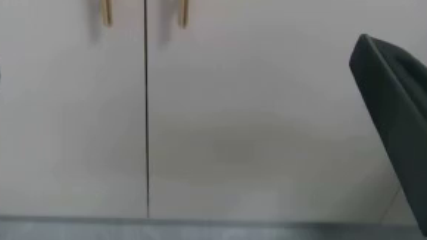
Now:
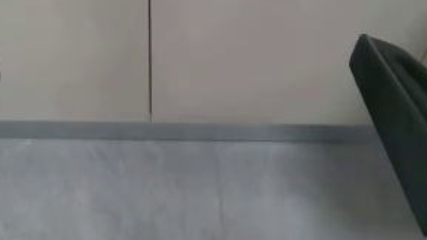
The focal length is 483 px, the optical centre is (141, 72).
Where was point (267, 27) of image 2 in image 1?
[261, 147]
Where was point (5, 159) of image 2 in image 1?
out of view
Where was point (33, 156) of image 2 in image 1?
out of view
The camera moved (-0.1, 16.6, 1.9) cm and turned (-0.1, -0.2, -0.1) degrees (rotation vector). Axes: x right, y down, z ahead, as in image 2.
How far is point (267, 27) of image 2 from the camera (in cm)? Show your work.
Match in image 1: (261, 147)
Lens distortion: small
Corrected for the turn = (261, 147) rotated by (0.1, 0.2, 0.1) degrees = (263, 146)
Parallax in y = 146 − 27 = 119 px
Pixels from centre = 146 − 72 = 74 px
Depth = (focal length × move down − pixels from centre × move ahead) / parallax = (483 × 16.6 − 74 × 1.9) / 119 = (8017.8 − 140.6) / 119 = 7877.2 / 119 = 66.2 cm
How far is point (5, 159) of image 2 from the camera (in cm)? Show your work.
Match in image 1: out of view, so can't triangulate
Estimated depth ≈ 89.3 cm
